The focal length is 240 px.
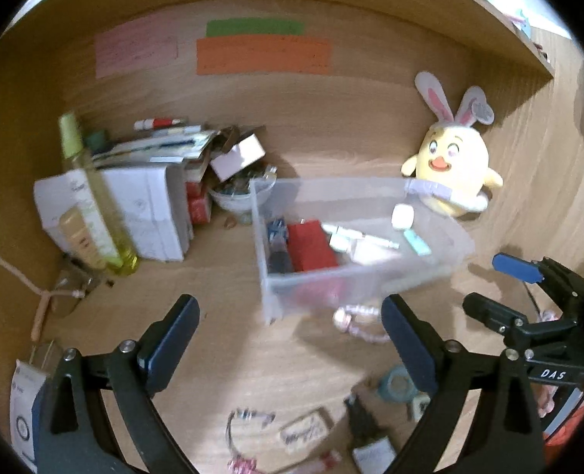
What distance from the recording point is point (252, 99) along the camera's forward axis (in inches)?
12.60

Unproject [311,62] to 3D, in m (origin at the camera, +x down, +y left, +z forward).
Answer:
(-0.272, -0.031, 0.294)

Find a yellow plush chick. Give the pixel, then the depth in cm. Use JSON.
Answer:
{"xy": [450, 171], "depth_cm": 32.6}

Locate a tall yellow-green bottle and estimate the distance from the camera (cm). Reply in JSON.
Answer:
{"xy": [95, 198], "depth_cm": 18.5}

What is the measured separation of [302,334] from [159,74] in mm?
406

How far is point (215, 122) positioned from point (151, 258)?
22.9 cm

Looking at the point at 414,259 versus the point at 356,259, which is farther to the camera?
the point at 356,259

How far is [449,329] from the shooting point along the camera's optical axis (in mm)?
224

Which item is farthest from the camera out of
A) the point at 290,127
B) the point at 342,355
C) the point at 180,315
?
the point at 290,127

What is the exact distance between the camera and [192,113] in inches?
12.24

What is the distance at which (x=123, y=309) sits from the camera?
222mm

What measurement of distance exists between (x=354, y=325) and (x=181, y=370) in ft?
0.610

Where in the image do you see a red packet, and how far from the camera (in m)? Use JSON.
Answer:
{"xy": [310, 244], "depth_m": 0.294}

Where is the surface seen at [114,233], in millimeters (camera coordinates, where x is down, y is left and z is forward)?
(-3, 216, 228)

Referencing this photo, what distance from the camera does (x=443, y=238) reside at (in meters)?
0.283

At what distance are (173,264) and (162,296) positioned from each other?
0.052m

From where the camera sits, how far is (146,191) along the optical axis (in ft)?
0.710

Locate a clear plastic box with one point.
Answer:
(258, 229)

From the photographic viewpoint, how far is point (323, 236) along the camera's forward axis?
306 millimetres

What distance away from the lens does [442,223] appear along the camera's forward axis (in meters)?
0.284

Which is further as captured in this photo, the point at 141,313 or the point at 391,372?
the point at 141,313

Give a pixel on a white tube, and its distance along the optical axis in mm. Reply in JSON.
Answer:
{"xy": [352, 244], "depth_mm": 298}
